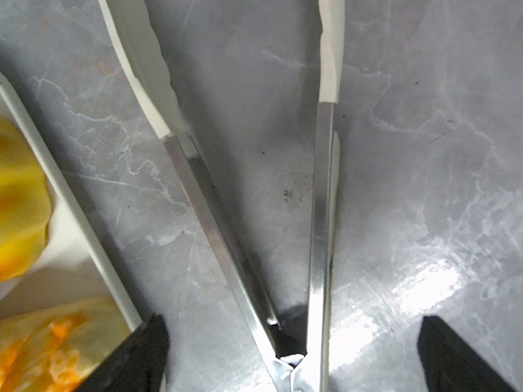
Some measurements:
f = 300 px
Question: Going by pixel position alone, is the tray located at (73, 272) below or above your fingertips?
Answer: Above.

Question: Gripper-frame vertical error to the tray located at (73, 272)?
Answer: Down: 4.0 cm.

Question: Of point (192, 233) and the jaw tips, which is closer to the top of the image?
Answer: Point (192, 233).

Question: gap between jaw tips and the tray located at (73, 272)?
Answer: Approximately 13.9 cm.

